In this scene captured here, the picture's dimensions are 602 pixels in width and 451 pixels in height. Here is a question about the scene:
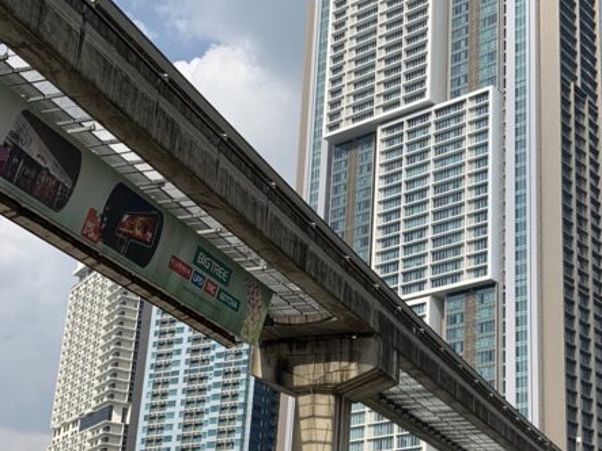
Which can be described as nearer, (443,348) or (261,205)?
(261,205)

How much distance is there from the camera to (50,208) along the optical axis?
21426 mm

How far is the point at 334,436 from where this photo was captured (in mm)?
32507

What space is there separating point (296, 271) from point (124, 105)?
27.6 ft

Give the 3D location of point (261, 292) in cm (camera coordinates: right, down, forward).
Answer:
(-112, 201, 2940)

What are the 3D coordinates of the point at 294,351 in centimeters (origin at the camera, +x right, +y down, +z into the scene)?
(-21, 437, 3423)

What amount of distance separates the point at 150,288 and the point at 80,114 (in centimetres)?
504

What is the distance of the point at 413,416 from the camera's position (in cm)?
4457

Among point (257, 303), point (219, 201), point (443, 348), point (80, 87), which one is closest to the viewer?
point (80, 87)

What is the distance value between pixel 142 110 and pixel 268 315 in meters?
12.6

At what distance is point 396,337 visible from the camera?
3510 centimetres

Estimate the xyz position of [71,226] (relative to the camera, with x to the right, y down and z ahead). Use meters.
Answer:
(-4.84, 0.07, 21.97)

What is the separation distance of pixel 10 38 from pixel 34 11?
658 millimetres

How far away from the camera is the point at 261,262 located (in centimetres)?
2833

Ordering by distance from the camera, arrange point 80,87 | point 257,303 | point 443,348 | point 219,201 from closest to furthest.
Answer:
point 80,87
point 219,201
point 257,303
point 443,348

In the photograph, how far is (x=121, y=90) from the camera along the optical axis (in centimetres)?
2109

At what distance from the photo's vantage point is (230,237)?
26674mm

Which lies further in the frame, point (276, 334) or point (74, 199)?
point (276, 334)

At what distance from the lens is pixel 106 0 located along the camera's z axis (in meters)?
21.0

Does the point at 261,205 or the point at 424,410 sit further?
the point at 424,410

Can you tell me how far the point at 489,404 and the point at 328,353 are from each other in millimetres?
15746

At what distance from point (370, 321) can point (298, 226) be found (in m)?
5.98

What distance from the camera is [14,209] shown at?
21359mm
